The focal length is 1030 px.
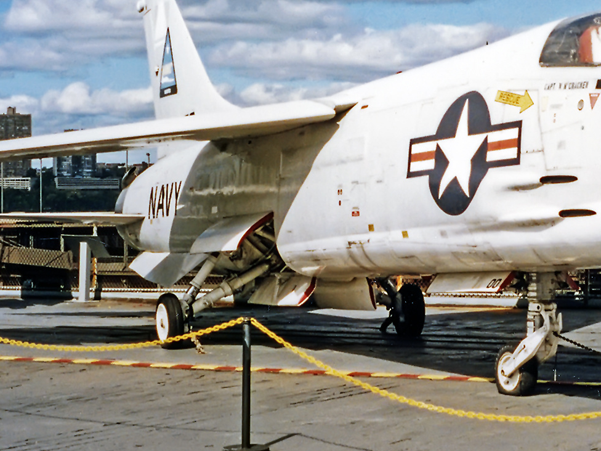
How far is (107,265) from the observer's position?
2613cm

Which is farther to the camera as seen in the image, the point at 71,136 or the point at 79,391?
the point at 71,136

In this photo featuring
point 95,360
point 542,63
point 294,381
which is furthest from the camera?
point 95,360

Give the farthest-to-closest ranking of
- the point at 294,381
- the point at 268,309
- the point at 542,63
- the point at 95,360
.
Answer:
the point at 268,309, the point at 95,360, the point at 294,381, the point at 542,63

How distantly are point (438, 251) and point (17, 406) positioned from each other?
4398mm

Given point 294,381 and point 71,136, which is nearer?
point 294,381

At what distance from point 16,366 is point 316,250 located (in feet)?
13.2

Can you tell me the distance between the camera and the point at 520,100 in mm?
9584

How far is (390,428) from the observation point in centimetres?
842

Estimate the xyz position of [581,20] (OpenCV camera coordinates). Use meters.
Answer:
(2.59, -1.89, 9.38)

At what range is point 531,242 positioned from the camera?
9414mm

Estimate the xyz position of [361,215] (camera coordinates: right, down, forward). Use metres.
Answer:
(0.68, -0.11, 11.55)

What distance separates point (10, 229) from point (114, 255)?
7.08 m

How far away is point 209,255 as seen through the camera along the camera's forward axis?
47.7ft

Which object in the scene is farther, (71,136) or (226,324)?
(71,136)

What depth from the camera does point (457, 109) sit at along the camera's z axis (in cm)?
1033

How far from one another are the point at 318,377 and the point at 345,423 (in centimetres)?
290

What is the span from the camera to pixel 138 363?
13053 mm

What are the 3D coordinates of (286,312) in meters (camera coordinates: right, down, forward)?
(-0.30, 1.80, 21.60)

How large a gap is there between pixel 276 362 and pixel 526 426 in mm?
5004

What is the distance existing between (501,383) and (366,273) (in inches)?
115

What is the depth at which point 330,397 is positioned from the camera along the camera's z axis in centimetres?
1010

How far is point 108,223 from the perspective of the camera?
706 inches
